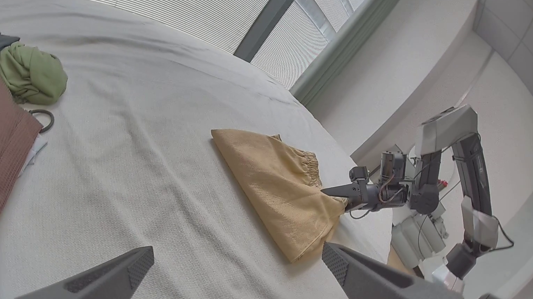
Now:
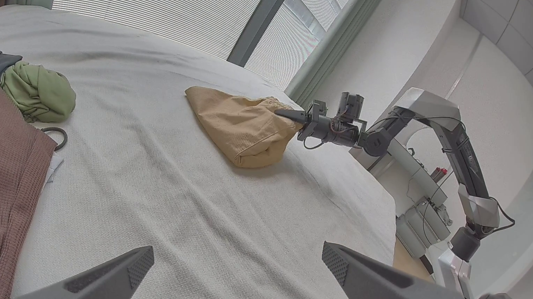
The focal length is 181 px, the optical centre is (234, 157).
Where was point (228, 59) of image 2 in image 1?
[235, 53]
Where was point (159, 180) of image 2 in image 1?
[141, 169]
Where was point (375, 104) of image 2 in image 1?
[381, 110]
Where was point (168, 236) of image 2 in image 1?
[143, 229]
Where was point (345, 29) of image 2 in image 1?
[356, 32]
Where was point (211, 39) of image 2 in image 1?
[219, 31]
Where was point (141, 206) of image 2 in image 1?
[118, 195]
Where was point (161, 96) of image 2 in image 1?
[157, 84]
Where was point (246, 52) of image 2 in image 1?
[253, 47]
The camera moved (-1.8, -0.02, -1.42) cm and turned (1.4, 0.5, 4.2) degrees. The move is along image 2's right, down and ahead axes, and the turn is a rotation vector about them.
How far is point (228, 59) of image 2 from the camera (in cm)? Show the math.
Match in image 1: (235, 53)
Lens distortion: too large to triangulate
Depth ~ 142.1 cm
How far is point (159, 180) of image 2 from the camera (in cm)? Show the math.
Match in image 1: (141, 169)
Lens distortion: too large to triangulate
Depth ~ 21.7 cm
